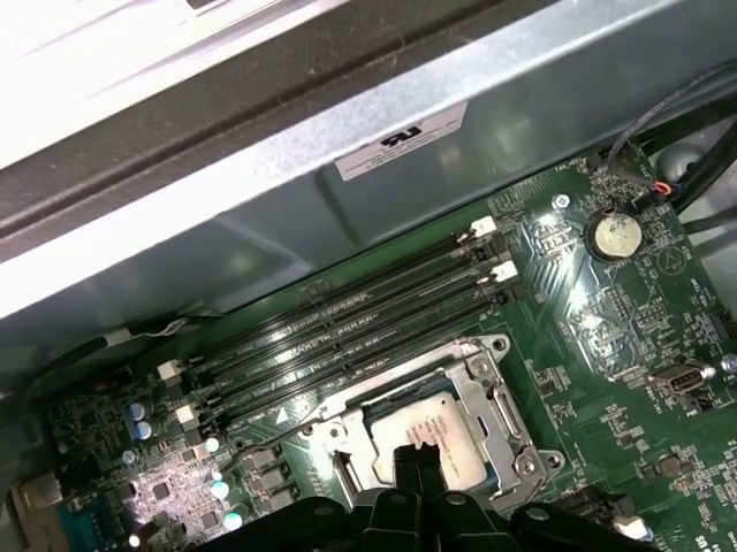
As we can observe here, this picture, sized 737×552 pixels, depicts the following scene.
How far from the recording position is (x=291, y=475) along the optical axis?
20.5cm

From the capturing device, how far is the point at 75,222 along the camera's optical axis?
0.201ft

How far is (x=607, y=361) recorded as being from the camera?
19.9 cm

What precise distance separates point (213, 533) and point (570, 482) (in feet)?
0.531

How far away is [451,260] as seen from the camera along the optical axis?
0.663 ft

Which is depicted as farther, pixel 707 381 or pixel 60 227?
pixel 707 381

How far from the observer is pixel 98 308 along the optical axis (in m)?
0.135

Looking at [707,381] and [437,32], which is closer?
[437,32]

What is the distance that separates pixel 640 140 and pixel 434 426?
0.168 m

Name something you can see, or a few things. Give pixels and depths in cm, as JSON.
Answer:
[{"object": "grey case wall", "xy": [346, 219], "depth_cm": 14.2}, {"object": "cpu cover", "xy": [511, 403], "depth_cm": 19.5}, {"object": "coin battery", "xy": [614, 235], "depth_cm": 19.6}]

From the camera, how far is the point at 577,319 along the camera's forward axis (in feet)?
0.658

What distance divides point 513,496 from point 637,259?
117 mm

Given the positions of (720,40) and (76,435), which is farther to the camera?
(76,435)

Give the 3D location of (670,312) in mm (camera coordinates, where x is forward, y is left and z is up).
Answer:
(198, -134, -12)

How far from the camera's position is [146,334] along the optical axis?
0.185 m

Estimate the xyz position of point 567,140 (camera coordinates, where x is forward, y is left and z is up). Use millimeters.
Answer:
(177, -78, 56)

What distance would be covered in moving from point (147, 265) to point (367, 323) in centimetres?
10.9

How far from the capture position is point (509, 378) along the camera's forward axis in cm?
20.1
